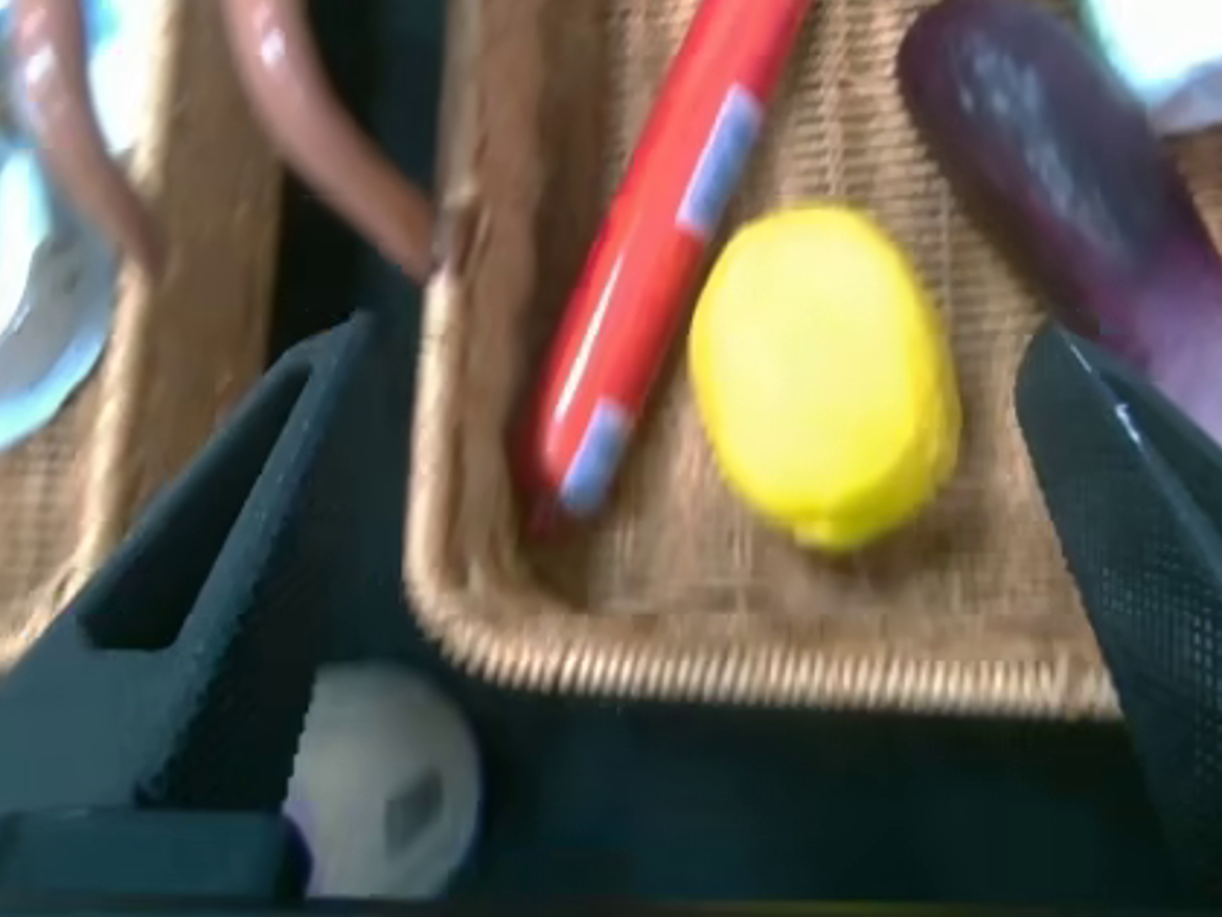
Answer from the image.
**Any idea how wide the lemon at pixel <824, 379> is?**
0.058m

